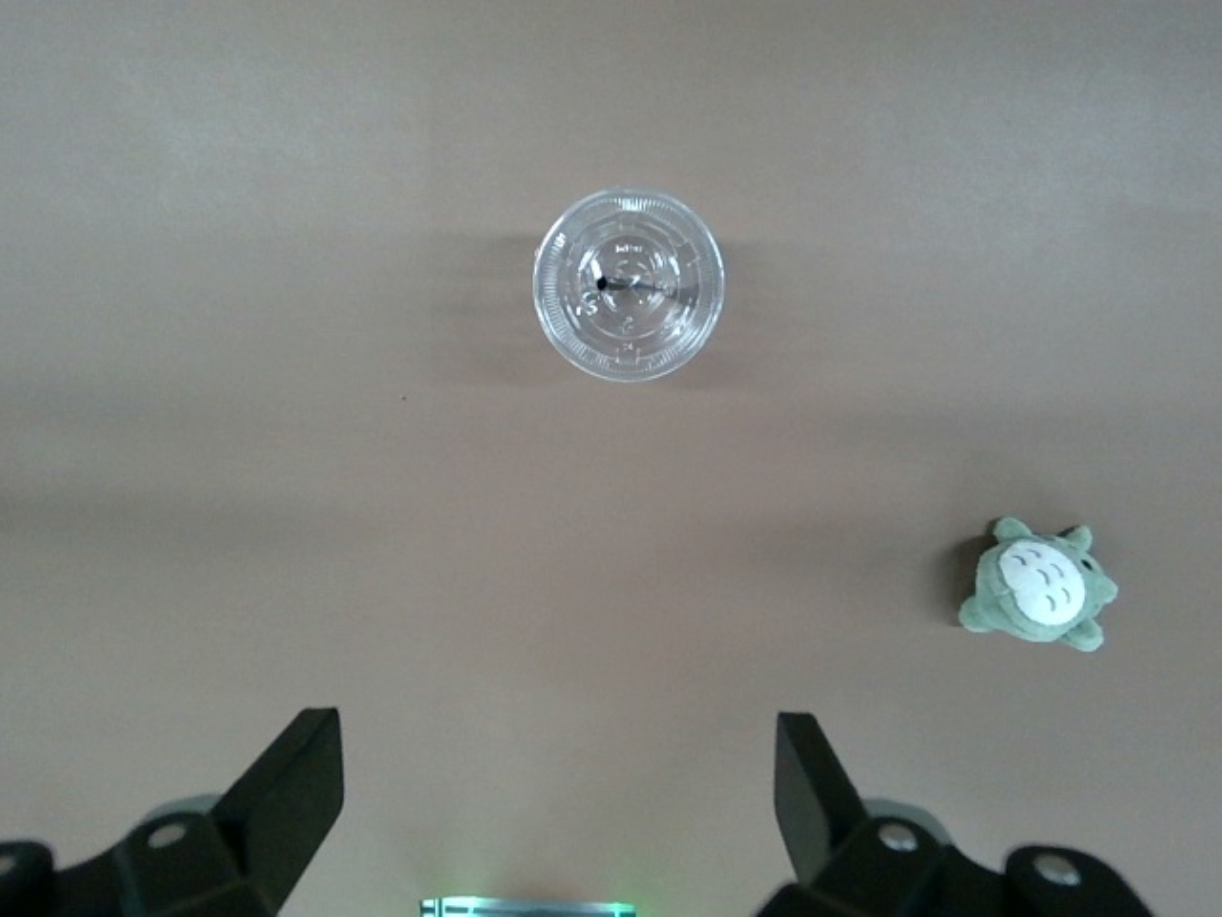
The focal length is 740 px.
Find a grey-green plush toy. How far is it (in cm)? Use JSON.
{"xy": [1041, 591], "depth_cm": 51.8}
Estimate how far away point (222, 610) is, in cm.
58.4
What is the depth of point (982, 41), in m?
0.476
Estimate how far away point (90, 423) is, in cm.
54.0
